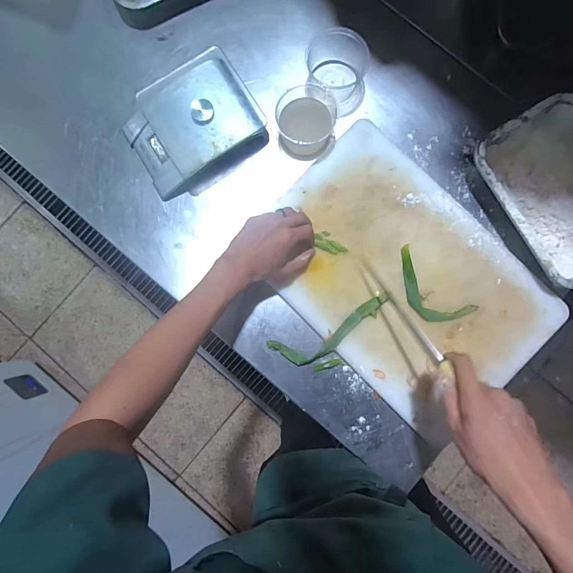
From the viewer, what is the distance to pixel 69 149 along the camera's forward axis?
1.831 feet

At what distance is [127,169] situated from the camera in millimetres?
558

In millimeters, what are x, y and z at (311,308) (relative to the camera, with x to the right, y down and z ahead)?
(39, 35, 527)

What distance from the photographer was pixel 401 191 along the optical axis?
54.0cm

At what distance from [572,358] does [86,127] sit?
1.872 metres

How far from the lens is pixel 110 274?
4.588 feet

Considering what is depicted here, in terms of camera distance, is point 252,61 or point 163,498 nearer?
point 252,61

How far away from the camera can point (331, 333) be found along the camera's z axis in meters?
0.521

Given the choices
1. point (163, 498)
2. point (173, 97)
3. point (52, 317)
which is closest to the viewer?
point (173, 97)

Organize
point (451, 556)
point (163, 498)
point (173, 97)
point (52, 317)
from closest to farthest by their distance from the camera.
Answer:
1. point (451, 556)
2. point (173, 97)
3. point (163, 498)
4. point (52, 317)

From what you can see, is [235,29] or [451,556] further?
[235,29]

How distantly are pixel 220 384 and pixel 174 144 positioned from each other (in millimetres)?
1021

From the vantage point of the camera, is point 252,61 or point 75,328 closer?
point 252,61

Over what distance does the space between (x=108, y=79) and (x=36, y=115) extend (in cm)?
12.8

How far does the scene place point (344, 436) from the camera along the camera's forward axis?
1.720 feet

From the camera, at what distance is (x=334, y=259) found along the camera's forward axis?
531mm

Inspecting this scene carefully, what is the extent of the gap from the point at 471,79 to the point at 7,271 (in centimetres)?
169.5

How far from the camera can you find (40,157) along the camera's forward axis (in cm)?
55.2

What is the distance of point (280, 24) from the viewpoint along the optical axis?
0.562m

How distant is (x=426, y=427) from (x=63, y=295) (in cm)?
141.8

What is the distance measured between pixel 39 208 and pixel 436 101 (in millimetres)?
1503

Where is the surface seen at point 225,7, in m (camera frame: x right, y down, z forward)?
(-0.100, -0.462, 0.567)

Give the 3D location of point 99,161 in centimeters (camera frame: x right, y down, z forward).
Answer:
(-30.4, -20.3, 55.8)
